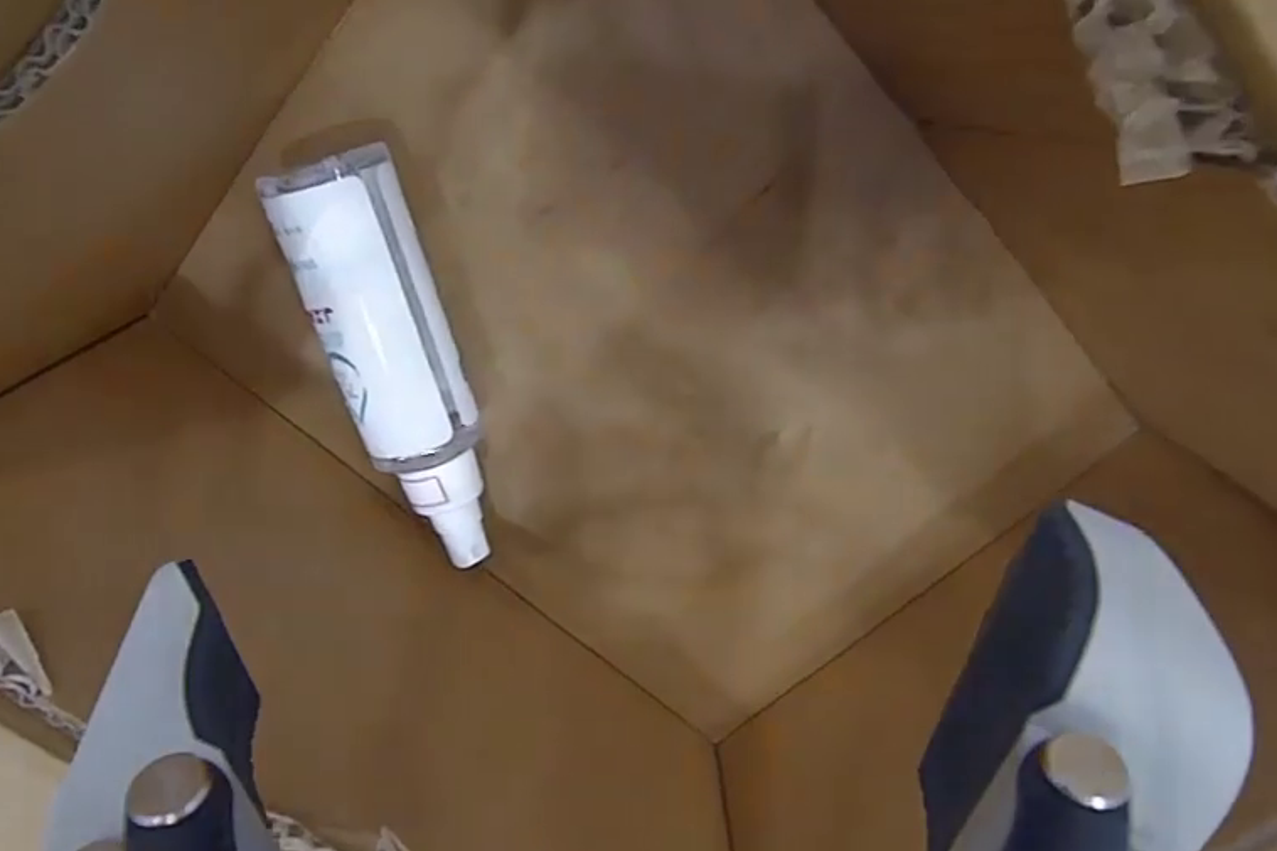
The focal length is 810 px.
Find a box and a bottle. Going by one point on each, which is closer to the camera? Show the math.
Box: at (801, 302), depth ≈ 27.4 cm
Bottle: at (344, 228), depth ≈ 22.7 cm
Compare the depths: 22.7 < 27.4
Closer: bottle
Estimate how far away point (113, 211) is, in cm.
18.8
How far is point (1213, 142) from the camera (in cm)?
11.1
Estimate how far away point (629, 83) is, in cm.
24.1
